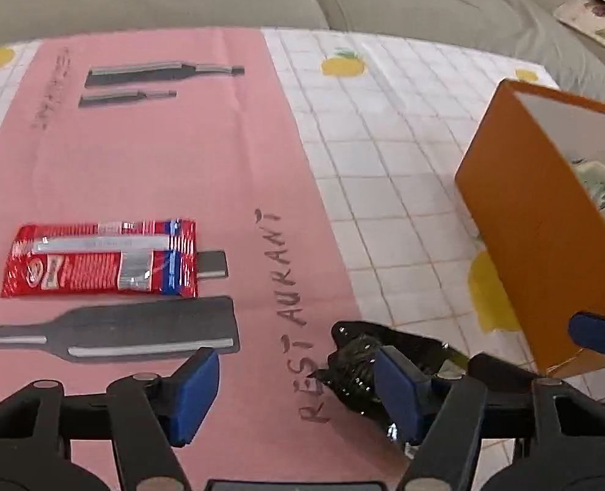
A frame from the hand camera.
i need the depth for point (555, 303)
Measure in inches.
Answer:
Roughly 11.0 inches from the viewpoint.
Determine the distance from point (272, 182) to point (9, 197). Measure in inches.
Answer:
My estimate is 8.6 inches.
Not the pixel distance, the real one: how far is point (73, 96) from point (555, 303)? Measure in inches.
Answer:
The distance is about 18.4 inches.
